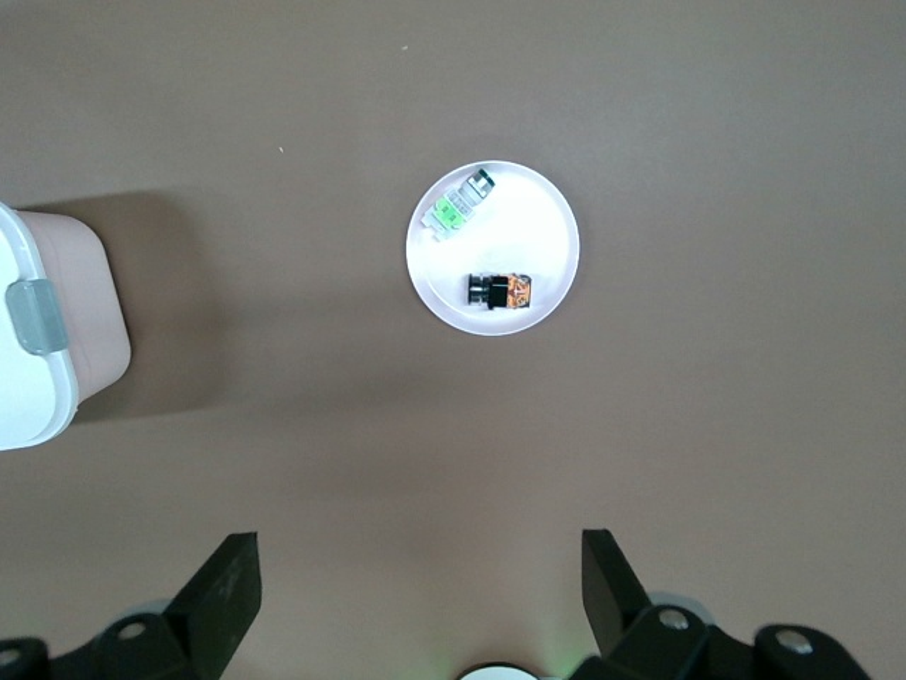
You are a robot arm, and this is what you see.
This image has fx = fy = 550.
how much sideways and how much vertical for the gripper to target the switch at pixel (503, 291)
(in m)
Move 0.065 m to the right and 0.065 m up to align with the switch at pixel (503, 291).
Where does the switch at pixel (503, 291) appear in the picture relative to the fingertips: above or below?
The switch at pixel (503, 291) appears above the fingertips in the picture.
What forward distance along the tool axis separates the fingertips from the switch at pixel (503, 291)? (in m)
Approximately 0.436 m.
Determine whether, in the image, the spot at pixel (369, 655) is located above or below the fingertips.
In the image, the spot at pixel (369, 655) is below the fingertips.
